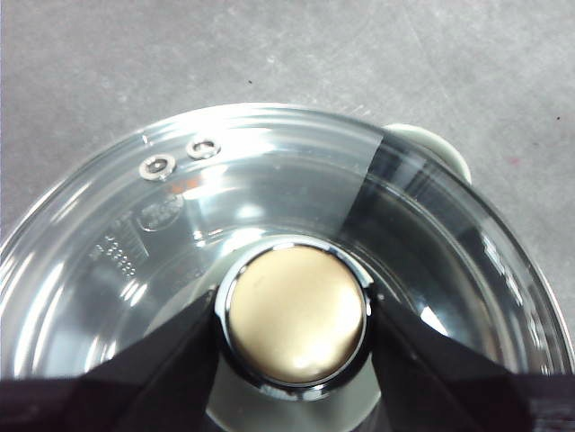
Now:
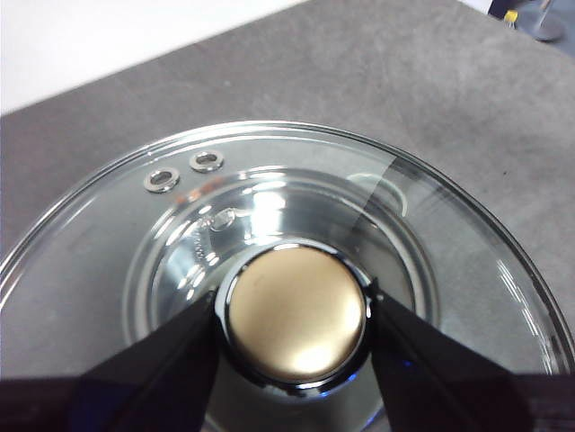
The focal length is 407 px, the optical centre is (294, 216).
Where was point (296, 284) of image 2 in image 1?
moved
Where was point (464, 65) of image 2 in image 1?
out of view
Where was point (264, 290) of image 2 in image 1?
moved
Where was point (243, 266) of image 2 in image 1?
moved
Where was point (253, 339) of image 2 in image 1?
moved
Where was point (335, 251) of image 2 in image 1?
moved
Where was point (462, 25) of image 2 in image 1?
out of view
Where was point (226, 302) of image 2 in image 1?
moved
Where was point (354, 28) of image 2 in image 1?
out of view
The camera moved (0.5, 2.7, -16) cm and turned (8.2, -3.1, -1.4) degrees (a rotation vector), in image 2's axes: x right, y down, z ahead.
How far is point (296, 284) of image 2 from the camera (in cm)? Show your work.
Match in image 1: it moved, so can't triangulate
Depth ≈ 11.2 cm
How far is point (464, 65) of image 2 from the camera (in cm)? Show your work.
Match in image 1: out of view, so can't triangulate
Depth ≈ 76.8 cm
